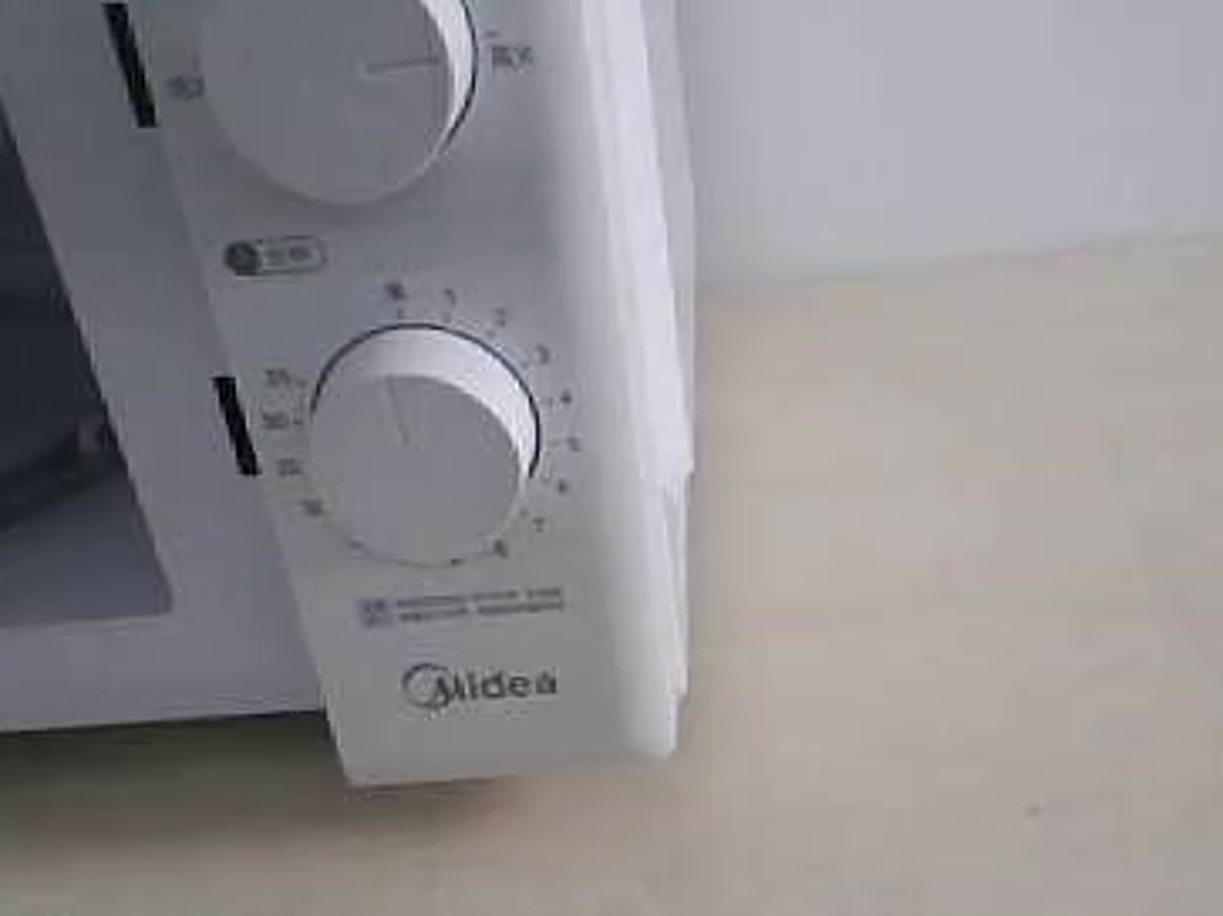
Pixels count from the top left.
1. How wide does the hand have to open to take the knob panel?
44 mm
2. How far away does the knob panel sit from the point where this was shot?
329 mm
